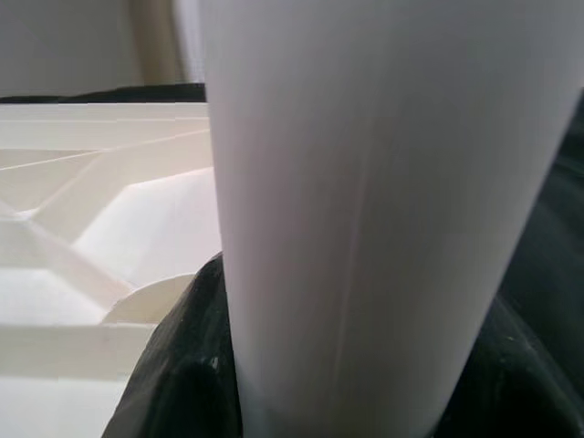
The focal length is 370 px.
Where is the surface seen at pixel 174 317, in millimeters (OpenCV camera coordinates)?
(-20, 18, 63)

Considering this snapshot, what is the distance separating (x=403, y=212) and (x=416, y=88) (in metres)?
0.016

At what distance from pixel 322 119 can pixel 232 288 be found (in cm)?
3.0

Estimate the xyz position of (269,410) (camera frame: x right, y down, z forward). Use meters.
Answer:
(-0.004, 0.032, 0.060)

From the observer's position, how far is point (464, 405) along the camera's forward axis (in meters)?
0.059

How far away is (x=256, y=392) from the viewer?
0.198 feet

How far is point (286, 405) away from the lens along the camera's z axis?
5.9 cm

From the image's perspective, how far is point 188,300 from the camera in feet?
0.213

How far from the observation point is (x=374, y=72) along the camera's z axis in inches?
1.74

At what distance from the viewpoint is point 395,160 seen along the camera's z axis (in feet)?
0.160

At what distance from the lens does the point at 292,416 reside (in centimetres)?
5.9

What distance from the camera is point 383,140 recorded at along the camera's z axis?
0.157 feet

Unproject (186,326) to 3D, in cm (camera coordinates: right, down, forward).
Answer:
(-1.7, 1.8, 6.0)

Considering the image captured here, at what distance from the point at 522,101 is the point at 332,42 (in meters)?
0.026

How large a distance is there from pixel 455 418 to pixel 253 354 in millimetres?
34

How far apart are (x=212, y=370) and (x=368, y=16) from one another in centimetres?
5.3

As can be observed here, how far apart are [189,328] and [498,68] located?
2.26 inches

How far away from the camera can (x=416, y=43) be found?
0.139ft
